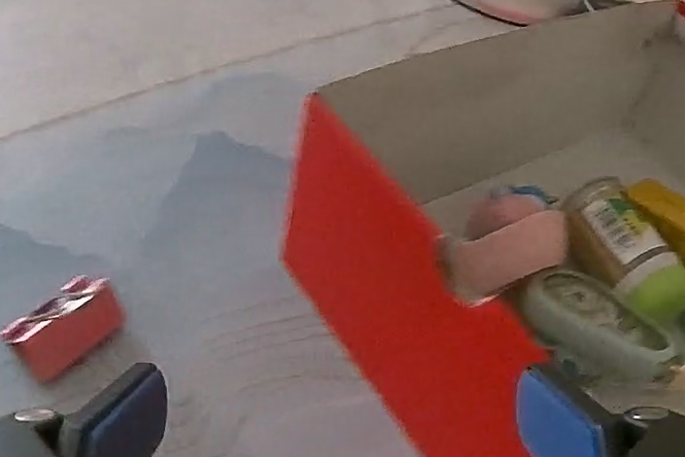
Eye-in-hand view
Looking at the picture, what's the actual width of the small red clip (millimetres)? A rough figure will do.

Approximately 29 millimetres.

